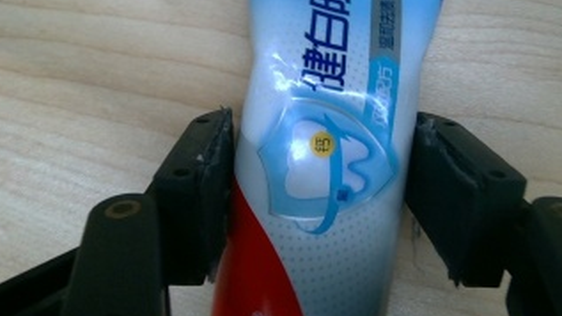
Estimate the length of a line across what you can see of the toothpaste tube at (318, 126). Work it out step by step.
Physical size ~ 3.6 cm
Edge pixels: (244, 118), (410, 136)
Size in pixels = sqrt((410 - 244)**2 + (136 - 118)**2) = 167 px
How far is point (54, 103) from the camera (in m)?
0.11
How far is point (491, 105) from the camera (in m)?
0.11
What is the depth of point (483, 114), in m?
0.11
